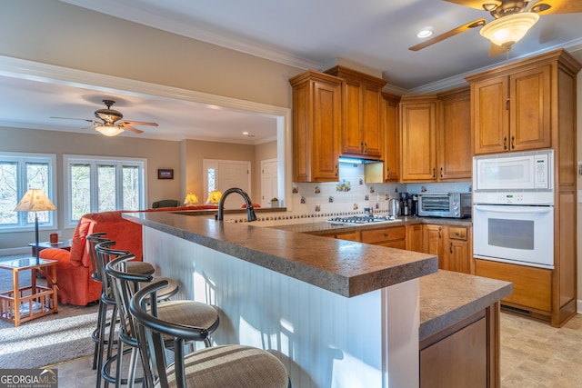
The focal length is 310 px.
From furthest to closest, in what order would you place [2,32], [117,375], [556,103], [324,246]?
[556,103] → [2,32] → [117,375] → [324,246]

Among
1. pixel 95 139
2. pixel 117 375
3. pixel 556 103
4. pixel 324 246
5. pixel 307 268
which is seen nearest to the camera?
pixel 307 268

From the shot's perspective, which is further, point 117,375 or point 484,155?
point 484,155

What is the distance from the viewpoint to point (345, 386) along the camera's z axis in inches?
32.6

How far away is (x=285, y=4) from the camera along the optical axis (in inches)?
96.0

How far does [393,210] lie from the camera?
4348mm

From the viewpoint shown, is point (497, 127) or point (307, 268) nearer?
point (307, 268)

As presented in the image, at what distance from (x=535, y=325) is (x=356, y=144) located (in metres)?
2.43

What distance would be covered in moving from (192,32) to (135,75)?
0.67 metres

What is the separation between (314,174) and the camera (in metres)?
3.28

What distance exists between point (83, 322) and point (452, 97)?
15.5 ft

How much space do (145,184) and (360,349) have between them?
7.56m

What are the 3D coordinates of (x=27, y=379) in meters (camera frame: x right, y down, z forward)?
(-1.68, 1.18, 1.99)

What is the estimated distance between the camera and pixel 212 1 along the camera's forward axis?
237 cm

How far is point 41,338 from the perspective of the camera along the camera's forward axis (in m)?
2.65

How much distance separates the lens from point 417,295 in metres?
0.75

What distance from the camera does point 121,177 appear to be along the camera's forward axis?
283 inches

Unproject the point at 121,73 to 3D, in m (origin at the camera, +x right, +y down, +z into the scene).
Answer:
(-1.34, -0.96, 2.47)

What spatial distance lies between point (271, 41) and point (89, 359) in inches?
122

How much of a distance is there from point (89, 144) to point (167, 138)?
1633mm

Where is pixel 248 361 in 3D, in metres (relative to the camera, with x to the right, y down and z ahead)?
(-0.14, 0.54, 1.01)

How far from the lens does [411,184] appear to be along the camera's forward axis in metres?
4.63

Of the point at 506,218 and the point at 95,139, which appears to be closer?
the point at 506,218
